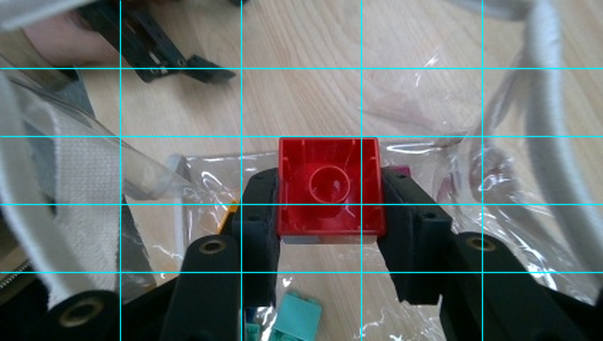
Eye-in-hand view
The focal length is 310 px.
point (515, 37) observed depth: 0.28 m
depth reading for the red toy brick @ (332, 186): 0.10 m
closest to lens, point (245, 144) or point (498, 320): point (498, 320)
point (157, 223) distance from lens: 0.27 m
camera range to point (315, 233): 0.09 m
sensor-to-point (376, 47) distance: 0.29 m
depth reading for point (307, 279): 0.26 m
